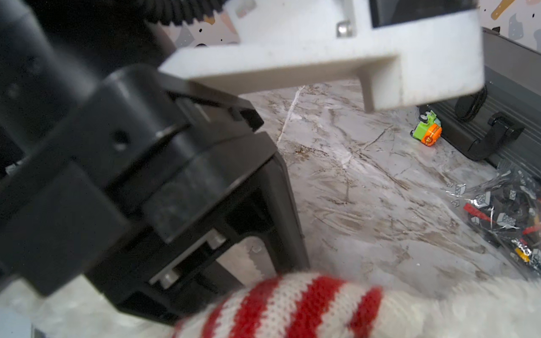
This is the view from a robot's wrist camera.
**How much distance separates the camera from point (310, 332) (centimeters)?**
About 7 centimeters.

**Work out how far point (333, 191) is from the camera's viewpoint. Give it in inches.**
About 12 inches.

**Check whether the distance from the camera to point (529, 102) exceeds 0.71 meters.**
No.

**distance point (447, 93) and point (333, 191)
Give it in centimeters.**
About 24 centimeters.

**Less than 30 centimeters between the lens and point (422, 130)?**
No.

